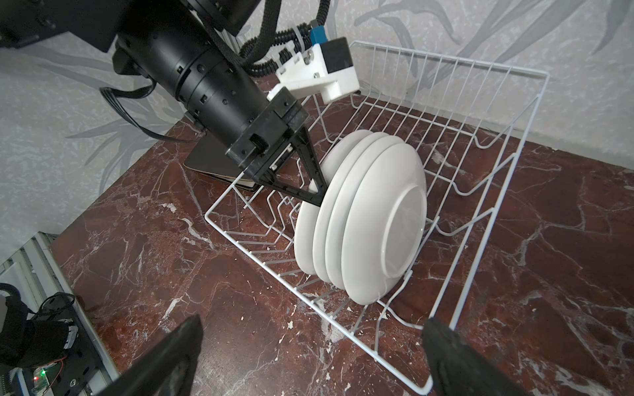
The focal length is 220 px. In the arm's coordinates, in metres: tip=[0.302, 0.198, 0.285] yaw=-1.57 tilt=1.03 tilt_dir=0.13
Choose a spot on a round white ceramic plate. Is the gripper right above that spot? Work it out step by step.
Round white ceramic plate: pixel (388, 209)
Where the gripper would land: (345, 339)
Offset right in the image ≈ 0.065 m
Offset up in the image ≈ 0.112 m
Image right, in the arm's axes = (cos(yaw), sin(yaw)) = (cos(-1.57), sin(-1.57)) = (0.001, -1.000)
Image up, in the arm's axes = (-sin(yaw), cos(yaw)) = (1.000, 0.001)
Move = offset right × image right + offset up × image up = 0.065 × (0.001, -1.000) + 0.112 × (1.000, 0.001) = (0.112, -0.065) m
Goal = tip + move = (0.302, 0.198) + (0.112, -0.065) = (0.414, 0.133) m
Length of the move = √(0.112² + (-0.065)²) = 0.129 m
Lined up (within 0.02 m)? 0.129 ≥ 0.02, so no
